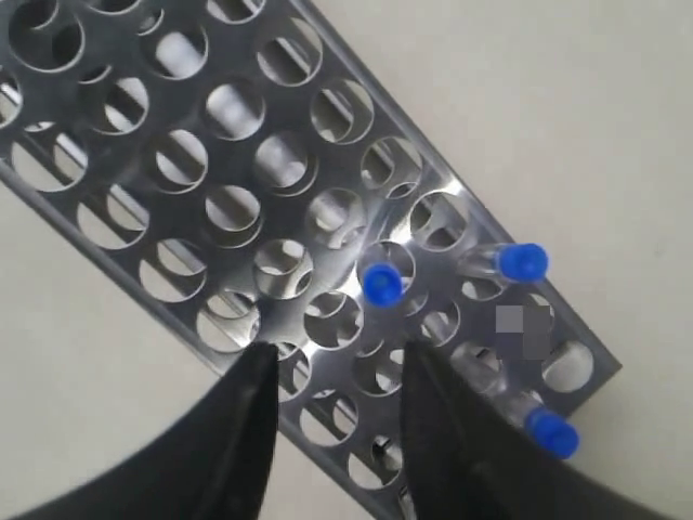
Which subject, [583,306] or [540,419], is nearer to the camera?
[540,419]

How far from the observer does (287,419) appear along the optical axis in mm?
194

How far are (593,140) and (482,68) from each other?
0.244 feet

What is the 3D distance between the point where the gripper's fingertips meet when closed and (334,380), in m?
0.08

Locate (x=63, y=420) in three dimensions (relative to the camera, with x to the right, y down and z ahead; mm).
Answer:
(-138, 90, 264)

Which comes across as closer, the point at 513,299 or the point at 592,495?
the point at 592,495

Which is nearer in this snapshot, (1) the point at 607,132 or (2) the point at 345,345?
(2) the point at 345,345

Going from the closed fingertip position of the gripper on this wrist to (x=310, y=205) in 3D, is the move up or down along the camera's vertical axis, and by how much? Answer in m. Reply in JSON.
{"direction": "up", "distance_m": 0.043}

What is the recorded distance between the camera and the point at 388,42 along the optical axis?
265mm

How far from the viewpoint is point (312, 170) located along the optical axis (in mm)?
185

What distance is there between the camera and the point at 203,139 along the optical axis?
0.18 m

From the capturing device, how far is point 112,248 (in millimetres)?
179

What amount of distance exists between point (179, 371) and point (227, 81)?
6.21 inches

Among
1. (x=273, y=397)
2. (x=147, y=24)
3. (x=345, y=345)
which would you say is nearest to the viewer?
(x=273, y=397)

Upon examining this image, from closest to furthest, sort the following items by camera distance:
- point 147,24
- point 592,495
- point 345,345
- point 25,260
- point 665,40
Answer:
1. point 592,495
2. point 147,24
3. point 345,345
4. point 25,260
5. point 665,40

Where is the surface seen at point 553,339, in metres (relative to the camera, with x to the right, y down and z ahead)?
(0.080, 0.039, 0.206)

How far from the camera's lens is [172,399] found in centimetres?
27.2

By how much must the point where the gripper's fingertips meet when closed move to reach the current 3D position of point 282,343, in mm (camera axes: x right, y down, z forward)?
(-22, 7, 74)

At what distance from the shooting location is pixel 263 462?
0.333 ft

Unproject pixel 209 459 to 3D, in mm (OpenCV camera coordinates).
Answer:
(-18, 30, 71)

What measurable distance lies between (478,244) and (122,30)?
0.14 m

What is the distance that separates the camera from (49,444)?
0.868 feet

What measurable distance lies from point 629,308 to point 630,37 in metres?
0.15

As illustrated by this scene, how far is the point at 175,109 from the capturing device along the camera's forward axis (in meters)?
0.17

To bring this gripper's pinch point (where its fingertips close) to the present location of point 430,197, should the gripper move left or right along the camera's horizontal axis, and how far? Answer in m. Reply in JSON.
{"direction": "right", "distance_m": 0.031}

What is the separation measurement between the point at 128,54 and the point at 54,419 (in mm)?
189

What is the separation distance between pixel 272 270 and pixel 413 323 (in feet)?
0.18
